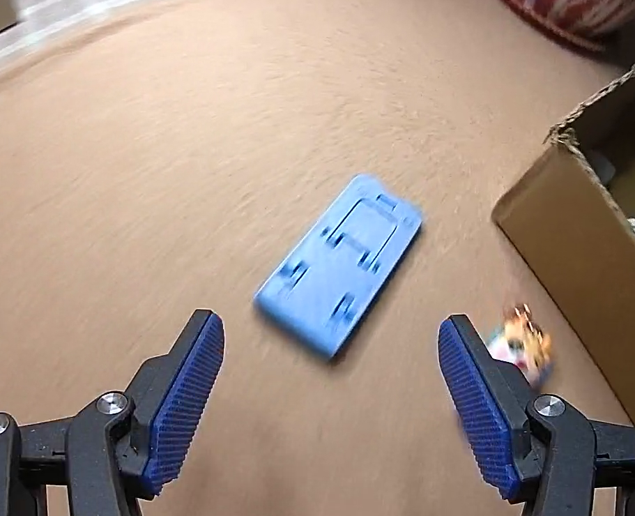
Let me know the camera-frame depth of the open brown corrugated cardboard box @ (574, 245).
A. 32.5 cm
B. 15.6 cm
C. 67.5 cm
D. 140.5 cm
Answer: B.
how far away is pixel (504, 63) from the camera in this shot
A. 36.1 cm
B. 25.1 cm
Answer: B.
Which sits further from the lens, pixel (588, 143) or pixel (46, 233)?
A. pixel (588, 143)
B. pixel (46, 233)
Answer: A.
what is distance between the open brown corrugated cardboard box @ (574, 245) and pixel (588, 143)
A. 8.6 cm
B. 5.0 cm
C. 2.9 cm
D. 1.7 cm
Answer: A.
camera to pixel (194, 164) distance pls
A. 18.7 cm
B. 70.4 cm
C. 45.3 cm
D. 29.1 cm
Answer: A.
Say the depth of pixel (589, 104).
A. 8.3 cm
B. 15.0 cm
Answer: B.
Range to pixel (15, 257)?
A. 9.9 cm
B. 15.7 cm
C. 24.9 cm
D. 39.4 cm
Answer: B.
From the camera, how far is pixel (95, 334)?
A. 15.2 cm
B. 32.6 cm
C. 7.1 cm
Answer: A.
